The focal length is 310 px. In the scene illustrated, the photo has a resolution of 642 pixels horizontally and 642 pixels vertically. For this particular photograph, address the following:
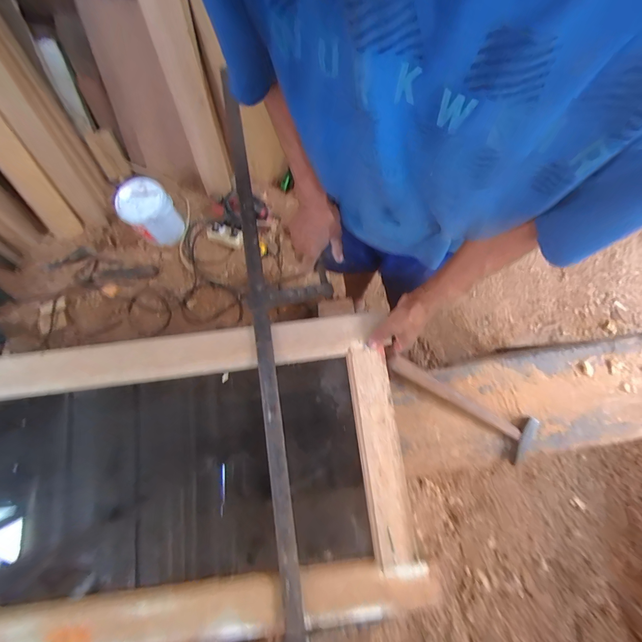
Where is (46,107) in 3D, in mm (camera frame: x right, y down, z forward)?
(-1244, -965, 1414)

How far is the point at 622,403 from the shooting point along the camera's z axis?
1.874 ft

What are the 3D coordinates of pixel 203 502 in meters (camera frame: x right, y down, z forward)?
(-0.202, 0.313, 0.538)

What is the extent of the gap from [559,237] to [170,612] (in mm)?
746

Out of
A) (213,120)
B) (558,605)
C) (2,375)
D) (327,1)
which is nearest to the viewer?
(327,1)

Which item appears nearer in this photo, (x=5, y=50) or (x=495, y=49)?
(x=495, y=49)

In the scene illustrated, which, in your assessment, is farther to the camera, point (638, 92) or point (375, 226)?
point (375, 226)

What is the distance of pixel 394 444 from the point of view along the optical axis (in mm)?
541

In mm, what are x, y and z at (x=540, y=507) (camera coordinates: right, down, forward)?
(658, 560, 937)

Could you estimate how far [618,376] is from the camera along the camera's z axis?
1.913ft

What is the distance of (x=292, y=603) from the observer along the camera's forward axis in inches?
18.74

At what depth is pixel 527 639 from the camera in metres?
0.760

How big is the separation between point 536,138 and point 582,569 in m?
1.176

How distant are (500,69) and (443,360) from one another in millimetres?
1126

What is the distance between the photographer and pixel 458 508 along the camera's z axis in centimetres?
92.3

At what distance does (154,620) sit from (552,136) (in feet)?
2.551

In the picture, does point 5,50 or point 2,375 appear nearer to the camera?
point 2,375

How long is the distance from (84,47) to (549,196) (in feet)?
5.849

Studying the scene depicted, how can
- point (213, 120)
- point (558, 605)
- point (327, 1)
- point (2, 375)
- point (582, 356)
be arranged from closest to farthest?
point (327, 1) → point (2, 375) → point (582, 356) → point (558, 605) → point (213, 120)

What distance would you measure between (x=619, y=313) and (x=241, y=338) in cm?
157.1

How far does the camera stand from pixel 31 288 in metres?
1.203

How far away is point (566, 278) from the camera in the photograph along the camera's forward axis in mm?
1357

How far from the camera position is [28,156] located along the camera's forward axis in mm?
1448
